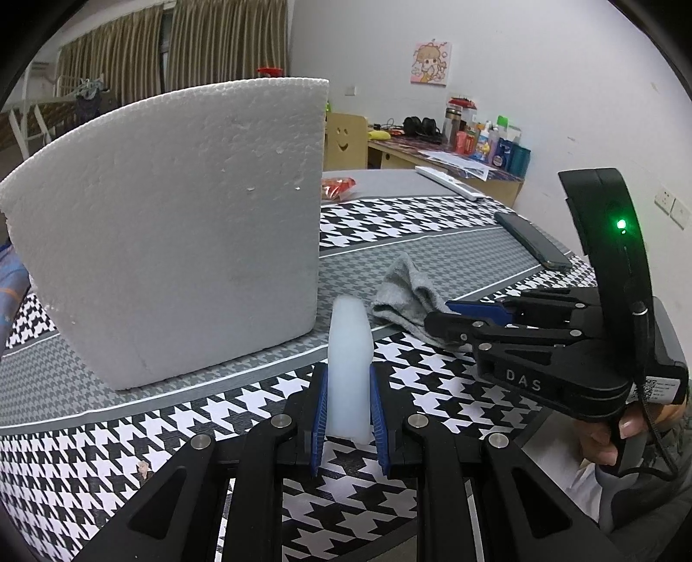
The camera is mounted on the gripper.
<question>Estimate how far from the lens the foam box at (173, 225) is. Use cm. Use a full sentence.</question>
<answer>The camera sees the foam box at (173, 225) at a depth of 9.2cm.</answer>
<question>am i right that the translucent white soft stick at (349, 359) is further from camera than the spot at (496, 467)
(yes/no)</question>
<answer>yes</answer>
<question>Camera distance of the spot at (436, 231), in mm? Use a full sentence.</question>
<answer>From where the picture was taken, the spot at (436, 231) is about 334mm away.</answer>
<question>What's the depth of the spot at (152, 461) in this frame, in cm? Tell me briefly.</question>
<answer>The spot at (152, 461) lies at roughly 10.2cm from the camera.</answer>
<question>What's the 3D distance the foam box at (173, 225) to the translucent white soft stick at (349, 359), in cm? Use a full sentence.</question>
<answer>distance from the foam box at (173, 225) to the translucent white soft stick at (349, 359) is roughly 9.8cm</answer>
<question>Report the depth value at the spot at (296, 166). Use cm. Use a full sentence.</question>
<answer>The distance from the camera to the spot at (296, 166) is 10.5cm.</answer>
